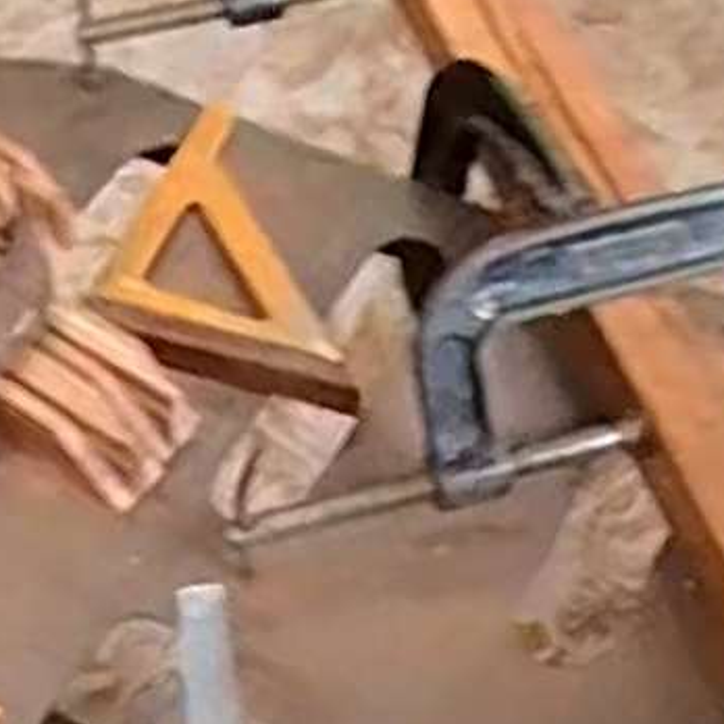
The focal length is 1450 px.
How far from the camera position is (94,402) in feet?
2.067

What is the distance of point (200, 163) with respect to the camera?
0.760 meters

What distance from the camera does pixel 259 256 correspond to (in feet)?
2.372

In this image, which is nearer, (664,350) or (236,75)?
(664,350)

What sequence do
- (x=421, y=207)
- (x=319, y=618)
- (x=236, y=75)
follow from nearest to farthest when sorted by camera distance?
1. (x=319, y=618)
2. (x=421, y=207)
3. (x=236, y=75)

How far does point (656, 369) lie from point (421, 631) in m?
0.152

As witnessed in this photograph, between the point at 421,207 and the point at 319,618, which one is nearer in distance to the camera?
the point at 319,618

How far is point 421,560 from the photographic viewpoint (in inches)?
24.13

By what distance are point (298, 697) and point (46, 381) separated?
0.177 metres

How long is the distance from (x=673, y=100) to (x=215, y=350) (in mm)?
1442

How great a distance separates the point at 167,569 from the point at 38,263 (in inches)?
6.01

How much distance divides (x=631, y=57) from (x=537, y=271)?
147.9cm

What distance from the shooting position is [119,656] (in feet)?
1.935

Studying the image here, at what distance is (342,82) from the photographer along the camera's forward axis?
6.653 feet

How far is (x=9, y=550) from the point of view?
620 millimetres

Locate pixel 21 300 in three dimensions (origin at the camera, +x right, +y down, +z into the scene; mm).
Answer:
(-151, -27, 641)

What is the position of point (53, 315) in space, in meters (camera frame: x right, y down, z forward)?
(-0.138, -0.021, 0.648)

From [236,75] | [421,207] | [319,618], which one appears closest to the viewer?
[319,618]

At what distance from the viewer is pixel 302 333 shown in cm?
68.2

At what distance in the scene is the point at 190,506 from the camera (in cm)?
63.7

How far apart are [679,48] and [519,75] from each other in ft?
4.502

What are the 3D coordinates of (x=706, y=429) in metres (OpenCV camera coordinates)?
(0.144, 0.029, 0.617)
